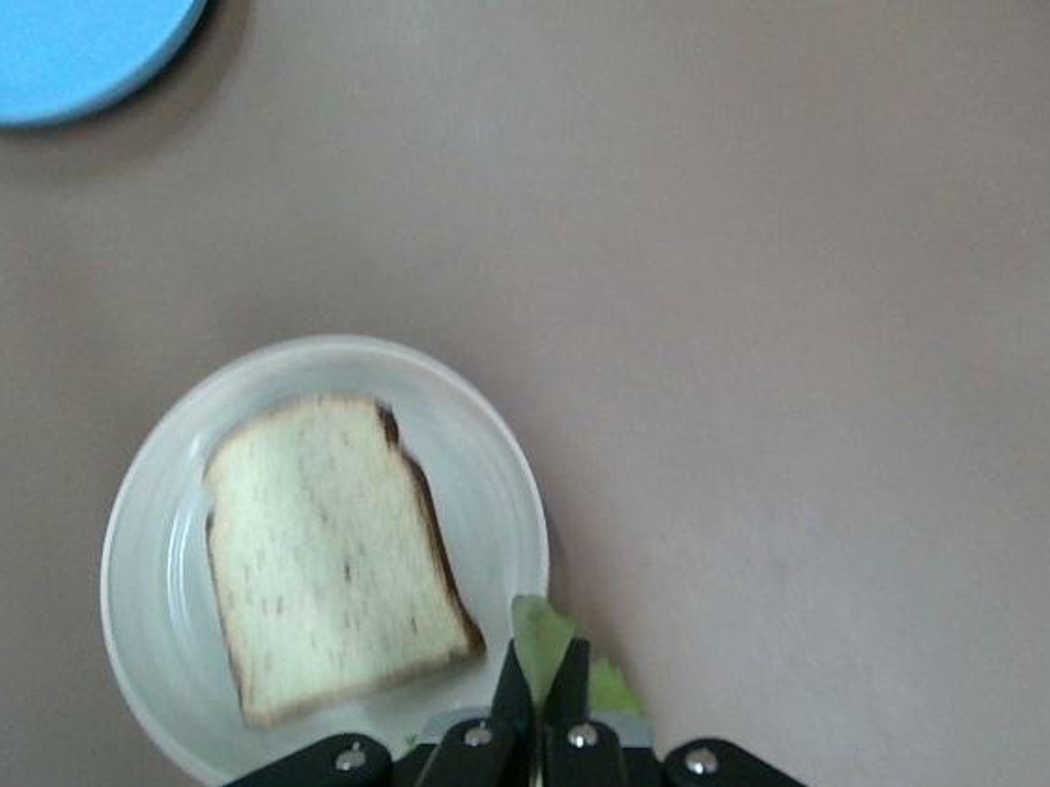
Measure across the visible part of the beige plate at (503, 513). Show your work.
True size ≈ 19.9 cm
Edges: (99, 590), (544, 513)
Apparent size = sqrt((544 - 99)^2 + (590 - 513)^2) = 452 px
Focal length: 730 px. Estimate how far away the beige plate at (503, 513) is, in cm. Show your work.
Distance = focal length * true size / apparent size = 730 * 19.9 / 452 = 32.1 cm
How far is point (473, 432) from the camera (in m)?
0.326
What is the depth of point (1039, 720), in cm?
31.1
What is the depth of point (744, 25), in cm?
37.2
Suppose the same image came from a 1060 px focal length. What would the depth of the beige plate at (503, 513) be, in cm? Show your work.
Distance = focal length * true size / apparent size = 1060 * 19.9 / 452 = 46.7 cm
